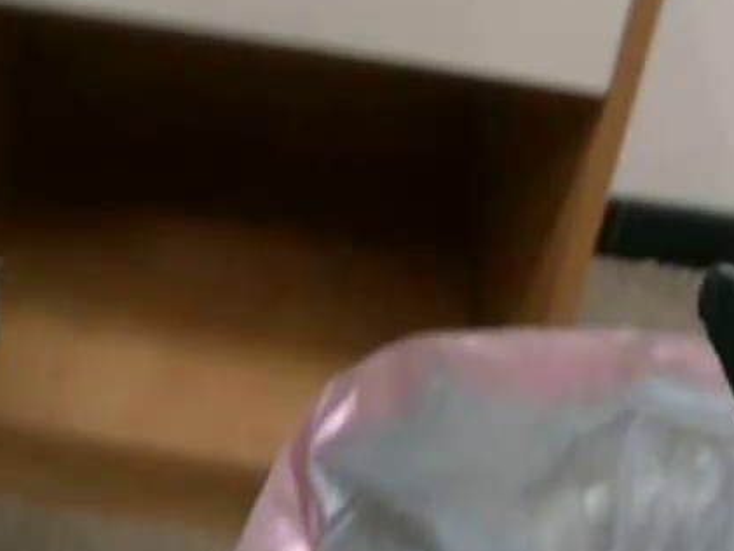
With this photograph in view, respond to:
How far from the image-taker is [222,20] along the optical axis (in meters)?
0.371

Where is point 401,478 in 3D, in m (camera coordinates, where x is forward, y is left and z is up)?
(0.238, -0.009, -0.042)

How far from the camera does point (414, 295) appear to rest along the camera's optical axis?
2.047 ft

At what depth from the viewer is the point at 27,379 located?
0.511 metres

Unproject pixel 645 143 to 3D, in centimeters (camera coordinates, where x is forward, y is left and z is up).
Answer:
(78.5, -24.4, 8.8)

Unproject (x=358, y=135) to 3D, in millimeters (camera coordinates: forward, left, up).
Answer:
(734, 10, 91)

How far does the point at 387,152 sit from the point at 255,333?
218mm

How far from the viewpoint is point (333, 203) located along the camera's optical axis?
680 mm

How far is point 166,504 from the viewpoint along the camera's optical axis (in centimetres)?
52.6

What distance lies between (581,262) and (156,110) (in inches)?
16.24

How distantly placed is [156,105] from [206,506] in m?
0.301

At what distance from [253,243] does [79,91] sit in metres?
0.205

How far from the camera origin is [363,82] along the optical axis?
0.716 m

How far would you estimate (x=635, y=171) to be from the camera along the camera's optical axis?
79.7 centimetres

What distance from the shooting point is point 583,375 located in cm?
26.0

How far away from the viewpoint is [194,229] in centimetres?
62.9

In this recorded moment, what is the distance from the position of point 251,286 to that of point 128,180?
13.4 centimetres

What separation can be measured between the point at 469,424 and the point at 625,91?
19.5cm
